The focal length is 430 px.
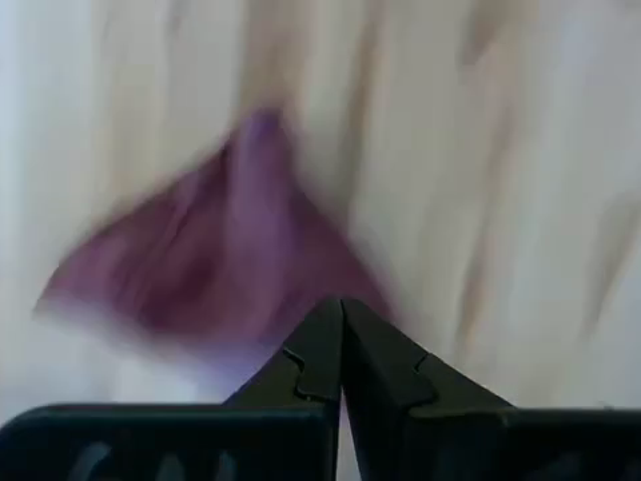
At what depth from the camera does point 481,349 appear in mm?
333

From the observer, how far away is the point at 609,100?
305 mm

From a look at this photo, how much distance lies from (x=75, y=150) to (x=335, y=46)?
18.0 centimetres

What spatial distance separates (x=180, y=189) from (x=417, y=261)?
171 mm

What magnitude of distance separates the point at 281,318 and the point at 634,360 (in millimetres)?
292

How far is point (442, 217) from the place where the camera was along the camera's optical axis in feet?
1.014

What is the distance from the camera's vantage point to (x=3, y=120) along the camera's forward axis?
0.867 ft

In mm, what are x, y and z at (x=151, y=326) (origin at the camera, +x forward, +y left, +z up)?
(249, 99, -50)

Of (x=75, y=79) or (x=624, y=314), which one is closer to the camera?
(x=75, y=79)

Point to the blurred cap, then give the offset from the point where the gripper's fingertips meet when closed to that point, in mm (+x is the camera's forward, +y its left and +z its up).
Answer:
(211, 254), offset (159, 75, 11)

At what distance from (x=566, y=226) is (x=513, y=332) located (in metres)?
0.088

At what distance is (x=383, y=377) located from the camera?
0.069 metres

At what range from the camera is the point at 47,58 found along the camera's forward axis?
26.0 cm

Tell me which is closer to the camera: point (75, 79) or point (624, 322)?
point (75, 79)

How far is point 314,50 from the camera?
27.7 cm

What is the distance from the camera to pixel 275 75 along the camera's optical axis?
0.278 meters

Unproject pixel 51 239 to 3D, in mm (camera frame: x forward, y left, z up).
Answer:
(282, 180, 0)

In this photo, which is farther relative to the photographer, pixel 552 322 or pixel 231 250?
pixel 552 322
